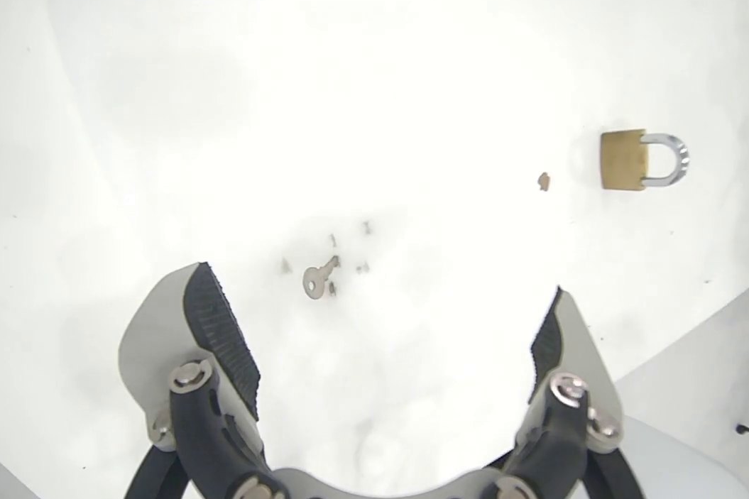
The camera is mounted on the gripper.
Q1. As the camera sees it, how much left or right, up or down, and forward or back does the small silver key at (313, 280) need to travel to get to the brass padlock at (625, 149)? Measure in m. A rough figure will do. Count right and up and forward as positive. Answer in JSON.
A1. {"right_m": 0.22, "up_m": 0.10, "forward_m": 0.03}

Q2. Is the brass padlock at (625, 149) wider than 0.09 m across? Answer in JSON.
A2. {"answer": false}

